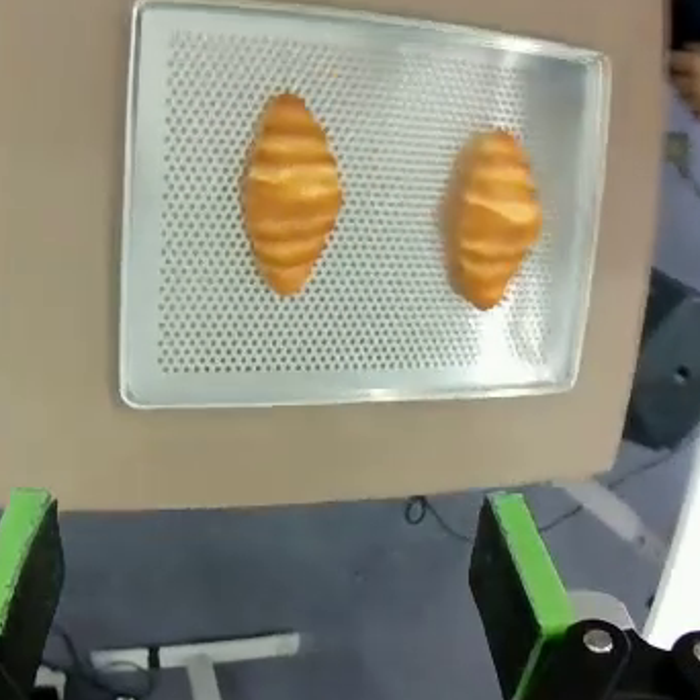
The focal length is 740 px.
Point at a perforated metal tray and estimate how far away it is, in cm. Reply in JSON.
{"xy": [402, 91], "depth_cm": 56.2}
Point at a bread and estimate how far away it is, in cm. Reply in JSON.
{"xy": [293, 197], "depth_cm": 51.3}
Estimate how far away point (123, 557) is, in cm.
158.4
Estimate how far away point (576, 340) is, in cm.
64.0
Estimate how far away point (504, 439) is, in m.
0.655
